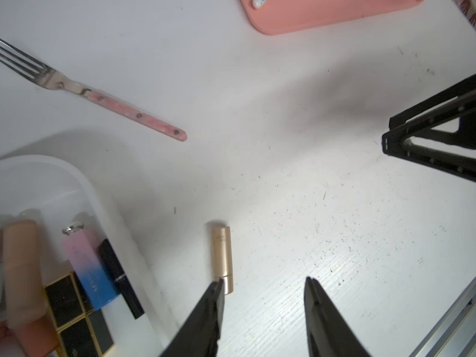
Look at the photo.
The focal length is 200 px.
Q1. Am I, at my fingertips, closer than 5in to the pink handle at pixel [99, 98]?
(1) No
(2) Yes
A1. (1) No

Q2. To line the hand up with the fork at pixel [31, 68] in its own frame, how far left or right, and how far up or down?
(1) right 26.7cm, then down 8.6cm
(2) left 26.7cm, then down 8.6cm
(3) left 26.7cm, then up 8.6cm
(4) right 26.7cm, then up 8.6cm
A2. (3) left 26.7cm, then up 8.6cm

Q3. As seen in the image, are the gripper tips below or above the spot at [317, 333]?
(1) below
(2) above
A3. (2) above

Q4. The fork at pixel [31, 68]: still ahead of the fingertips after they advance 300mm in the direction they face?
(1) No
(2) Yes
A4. (1) No

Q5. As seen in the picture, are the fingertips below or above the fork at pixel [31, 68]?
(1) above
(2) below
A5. (2) below

